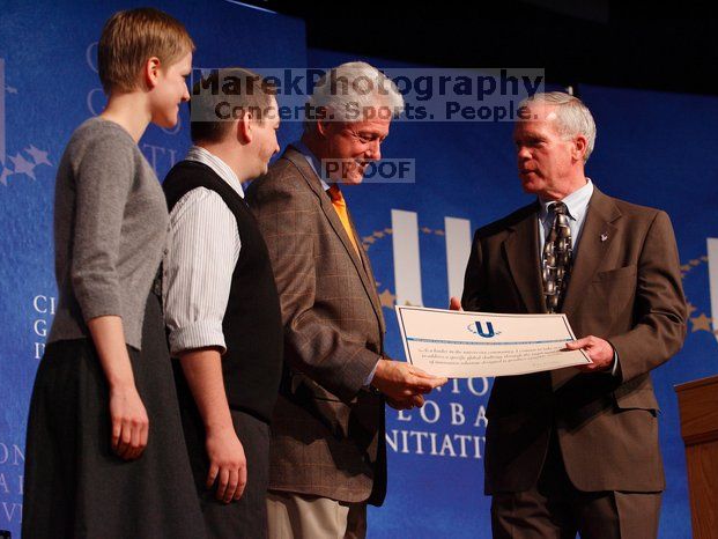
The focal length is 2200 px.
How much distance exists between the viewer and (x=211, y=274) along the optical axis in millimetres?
4107

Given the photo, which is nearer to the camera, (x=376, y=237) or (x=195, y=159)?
(x=195, y=159)

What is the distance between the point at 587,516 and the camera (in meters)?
5.31

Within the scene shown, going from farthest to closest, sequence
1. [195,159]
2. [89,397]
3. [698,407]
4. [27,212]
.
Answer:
1. [27,212]
2. [698,407]
3. [195,159]
4. [89,397]

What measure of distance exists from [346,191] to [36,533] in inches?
221

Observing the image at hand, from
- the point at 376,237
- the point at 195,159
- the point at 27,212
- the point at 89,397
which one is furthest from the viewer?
the point at 376,237

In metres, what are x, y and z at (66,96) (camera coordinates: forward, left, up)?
(7.64, 1.02, 0.60)

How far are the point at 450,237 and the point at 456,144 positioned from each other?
1.61 feet

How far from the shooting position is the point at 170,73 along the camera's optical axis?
4.09 m

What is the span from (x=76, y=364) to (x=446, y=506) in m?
5.44

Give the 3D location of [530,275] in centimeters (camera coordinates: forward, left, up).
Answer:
(576, -45, -2)

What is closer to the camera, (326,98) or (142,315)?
(142,315)

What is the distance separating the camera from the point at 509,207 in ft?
32.3

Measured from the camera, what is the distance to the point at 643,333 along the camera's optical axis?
214 inches

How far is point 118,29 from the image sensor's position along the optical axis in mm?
4002

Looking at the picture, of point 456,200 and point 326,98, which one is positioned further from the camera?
point 456,200

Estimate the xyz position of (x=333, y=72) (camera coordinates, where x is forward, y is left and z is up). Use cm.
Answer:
(575, 7, 52)

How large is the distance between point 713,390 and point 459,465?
370 cm

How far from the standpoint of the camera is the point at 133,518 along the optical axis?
11.7ft

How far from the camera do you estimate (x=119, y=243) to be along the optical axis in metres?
3.72

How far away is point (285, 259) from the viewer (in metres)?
5.10

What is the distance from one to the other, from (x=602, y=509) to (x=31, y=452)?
81.5 inches

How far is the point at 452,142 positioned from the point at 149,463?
6.19 metres
